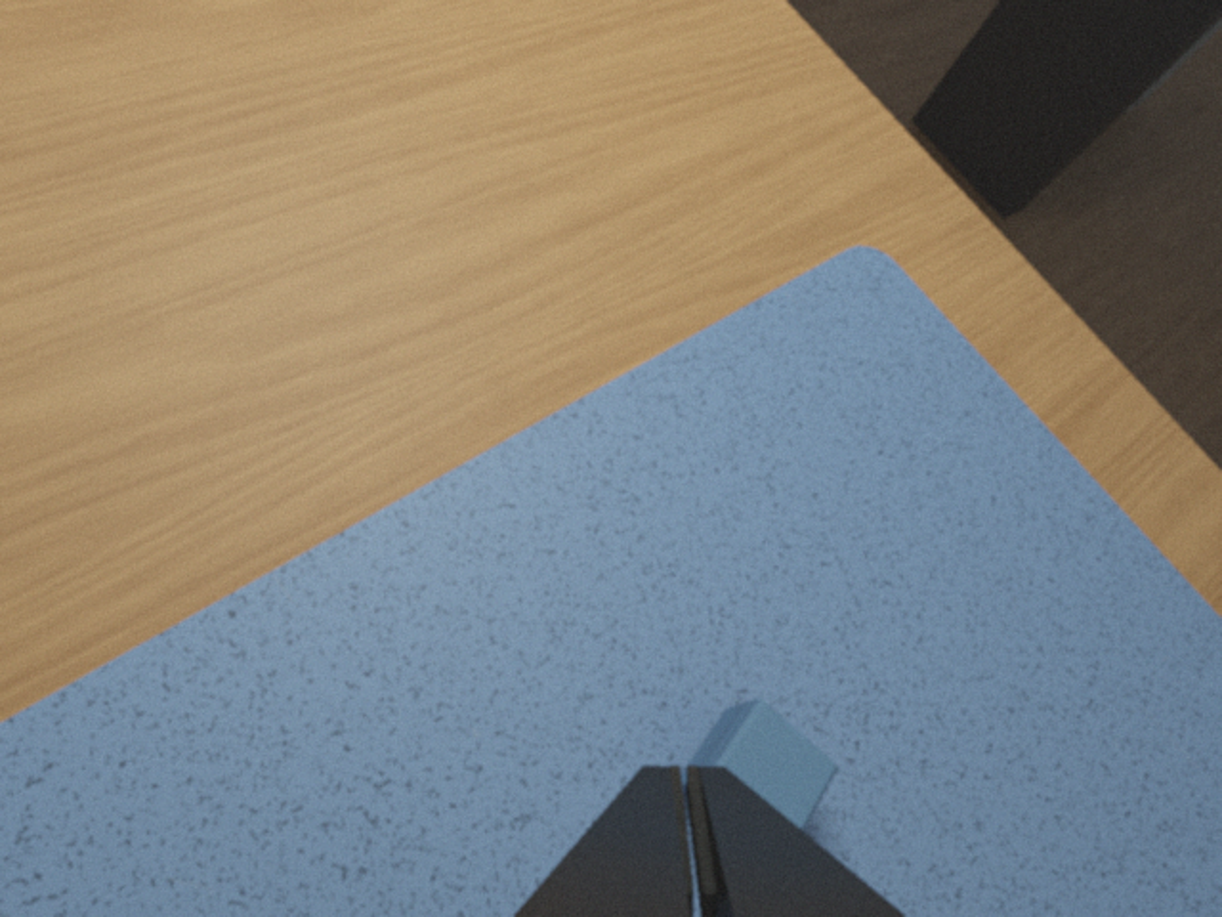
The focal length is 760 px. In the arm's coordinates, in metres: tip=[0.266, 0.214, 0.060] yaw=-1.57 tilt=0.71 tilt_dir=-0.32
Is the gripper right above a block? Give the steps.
Block: at (768, 759)
Going straight down, the gripper lands at: (566, 790)
Error right in the image ≈ 0.049 m
Error up in the image ≈ 0.008 m
Image right, in the arm's axes = (cos(yaw), sin(yaw)) = (cos(-1.57), sin(-1.57)) = (0.001, -1.000)
Image up, in the arm's axes = (-sin(yaw), cos(yaw)) = (1.000, 0.001)
Move = error right × image right + error up × image up = 0.049 × (0.001, -1.000) + 0.008 × (1.000, 0.001) = (0.008, -0.049) m
New position = tip + move = (0.266, 0.214) + (0.008, -0.049) = (0.274, 0.165) m
Length of the move = √(0.008² + (-0.049)²) = 0.050 m
Lined up (within 0.02 m)? 0.050 ≥ 0.02, so no
